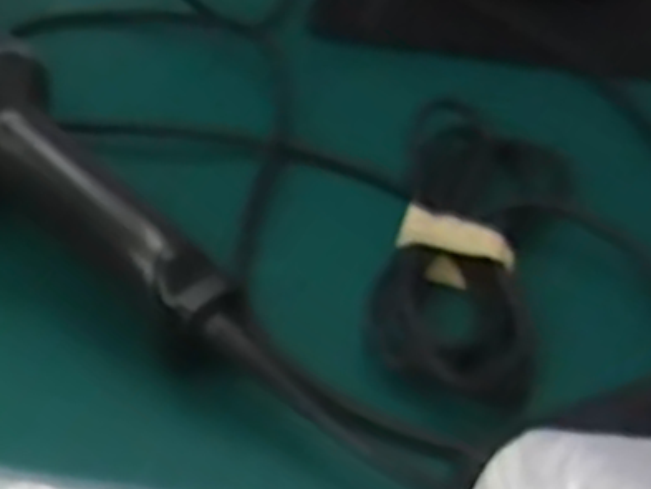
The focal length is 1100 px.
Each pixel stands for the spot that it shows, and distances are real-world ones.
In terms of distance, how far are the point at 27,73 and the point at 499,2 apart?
9.82 inches

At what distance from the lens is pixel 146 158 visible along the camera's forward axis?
1.553ft

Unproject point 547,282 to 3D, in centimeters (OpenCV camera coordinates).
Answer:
(8.1, 1.4, 41.1)

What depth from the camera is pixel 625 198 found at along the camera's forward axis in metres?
0.44

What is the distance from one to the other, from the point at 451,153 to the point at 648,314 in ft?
0.35

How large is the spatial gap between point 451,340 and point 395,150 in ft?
0.38

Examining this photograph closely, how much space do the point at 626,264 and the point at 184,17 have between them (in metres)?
0.25

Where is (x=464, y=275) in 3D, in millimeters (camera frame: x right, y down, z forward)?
(52, 12, 417)

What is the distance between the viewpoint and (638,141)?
0.47 metres

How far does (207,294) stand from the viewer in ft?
1.19

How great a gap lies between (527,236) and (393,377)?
0.288 ft

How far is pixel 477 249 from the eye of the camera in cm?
41.2

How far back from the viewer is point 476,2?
554mm

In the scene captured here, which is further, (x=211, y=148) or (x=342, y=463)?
(x=211, y=148)

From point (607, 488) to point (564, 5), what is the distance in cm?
36.8

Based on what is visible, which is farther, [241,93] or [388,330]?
[241,93]

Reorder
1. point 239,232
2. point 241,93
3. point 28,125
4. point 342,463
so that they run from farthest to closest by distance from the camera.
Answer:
point 241,93 → point 239,232 → point 28,125 → point 342,463

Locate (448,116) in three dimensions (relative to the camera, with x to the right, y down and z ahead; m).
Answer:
(0.051, -0.053, 0.466)

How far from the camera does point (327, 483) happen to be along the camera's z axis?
357 mm

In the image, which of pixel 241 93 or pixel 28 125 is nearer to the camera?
pixel 28 125

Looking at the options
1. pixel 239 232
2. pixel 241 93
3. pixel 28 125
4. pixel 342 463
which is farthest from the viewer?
pixel 241 93

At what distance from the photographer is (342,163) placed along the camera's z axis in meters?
0.47

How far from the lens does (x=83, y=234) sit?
1.271ft
